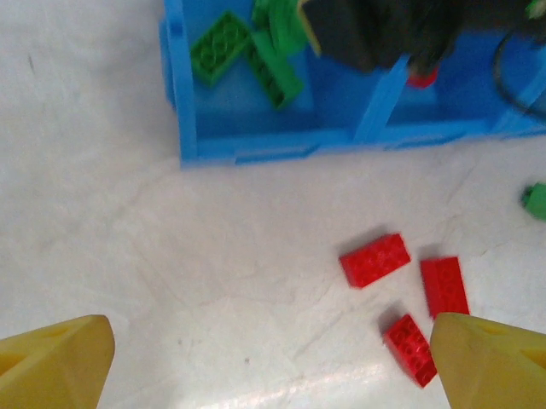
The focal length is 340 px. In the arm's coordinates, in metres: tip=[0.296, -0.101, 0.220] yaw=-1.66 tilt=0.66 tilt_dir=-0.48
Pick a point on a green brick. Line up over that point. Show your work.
Green brick: pixel (217, 50)
Going straight down, the gripper lands at: (201, 281)
Error right in the image ≈ 0.006 m
Error up in the image ≈ 0.200 m
Image right, in the arm's axes = (cos(yaw), sin(yaw)) = (cos(-1.66), sin(-1.66)) = (-0.089, -0.996)
Image up, in the arm's axes = (-sin(yaw), cos(yaw)) = (0.996, -0.089)
Move = error right × image right + error up × image up = 0.006 × (-0.089, -0.996) + 0.200 × (0.996, -0.089) = (0.199, -0.024) m
New position = tip + move = (0.296, -0.101) + (0.199, -0.024) = (0.495, -0.125) m
Length of the move = √(0.199² + (-0.024)²) = 0.200 m
Lined up already (within 0.02 m)? 0.200 ≥ 0.02, so no
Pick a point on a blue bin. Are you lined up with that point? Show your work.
Blue bin: pixel (345, 110)
Going straight down, the gripper lands at: (201, 281)
Error right in the image ≈ 0.112 m
Error up in the image ≈ 0.143 m
Image right, in the arm's axes = (cos(yaw), sin(yaw)) = (cos(-1.66), sin(-1.66)) = (-0.089, -0.996)
Image up, in the arm's axes = (-sin(yaw), cos(yaw)) = (0.996, -0.089)
Move = error right × image right + error up × image up = 0.112 × (-0.089, -0.996) + 0.143 × (0.996, -0.089) = (0.132, -0.124) m
New position = tip + move = (0.296, -0.101) + (0.132, -0.124) = (0.428, -0.225) m
Length of the move = √(0.132² + (-0.124)²) = 0.181 m
Lined up (within 0.02 m)? 0.181 ≥ 0.02, so no
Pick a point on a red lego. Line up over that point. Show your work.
Red lego: pixel (376, 260)
Going straight down, the gripper lands at: (201, 281)
Error right in the image ≈ 0.160 m
Error up in the image ≈ 0.016 m
Image right, in the arm's axes = (cos(yaw), sin(yaw)) = (cos(-1.66), sin(-1.66)) = (-0.089, -0.996)
Image up, in the arm's axes = (-sin(yaw), cos(yaw)) = (0.996, -0.089)
Move = error right × image right + error up × image up = 0.160 × (-0.089, -0.996) + 0.016 × (0.996, -0.089) = (0.002, -0.161) m
New position = tip + move = (0.296, -0.101) + (0.002, -0.161) = (0.298, -0.262) m
Length of the move = √(0.002² + (-0.161)²) = 0.161 m
Lined up already (within 0.02 m)? 0.161 ≥ 0.02, so no
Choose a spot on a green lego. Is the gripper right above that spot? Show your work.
Green lego: pixel (271, 68)
Going straight down, the gripper lands at: (201, 281)
Error right in the image ≈ 0.054 m
Error up in the image ≈ 0.186 m
Image right, in the arm's axes = (cos(yaw), sin(yaw)) = (cos(-1.66), sin(-1.66)) = (-0.089, -0.996)
Image up, in the arm's axes = (-sin(yaw), cos(yaw)) = (0.996, -0.089)
Move = error right × image right + error up × image up = 0.054 × (-0.089, -0.996) + 0.186 × (0.996, -0.089) = (0.180, -0.070) m
New position = tip + move = (0.296, -0.101) + (0.180, -0.070) = (0.476, -0.171) m
Length of the move = √(0.180² + (-0.070)²) = 0.193 m
Lined up (within 0.02 m)? 0.193 ≥ 0.02, so no
